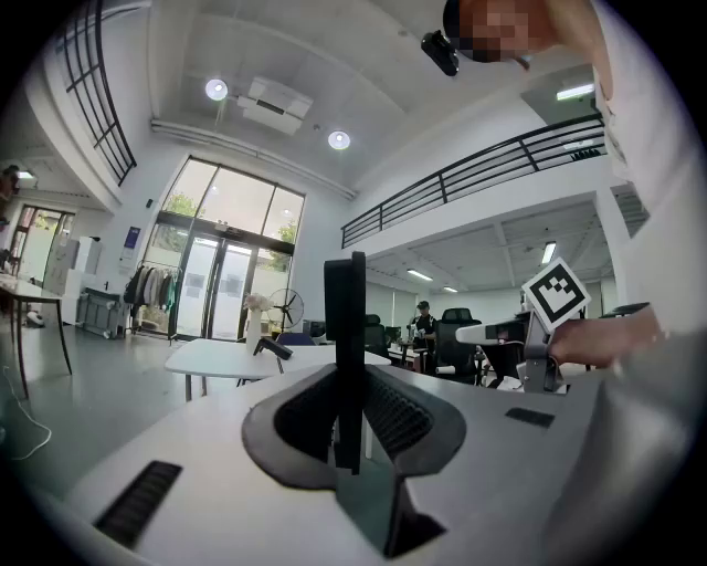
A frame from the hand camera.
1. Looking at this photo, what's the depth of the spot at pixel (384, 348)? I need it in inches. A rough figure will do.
82 in.
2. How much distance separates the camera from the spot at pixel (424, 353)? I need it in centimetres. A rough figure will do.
159 cm.
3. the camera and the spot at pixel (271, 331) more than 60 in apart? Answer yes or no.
Yes.
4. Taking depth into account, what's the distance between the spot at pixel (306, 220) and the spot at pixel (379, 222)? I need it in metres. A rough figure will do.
2.07 m.
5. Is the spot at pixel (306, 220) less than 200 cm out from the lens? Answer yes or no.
No.
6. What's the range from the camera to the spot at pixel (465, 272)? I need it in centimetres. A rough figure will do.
441 cm.
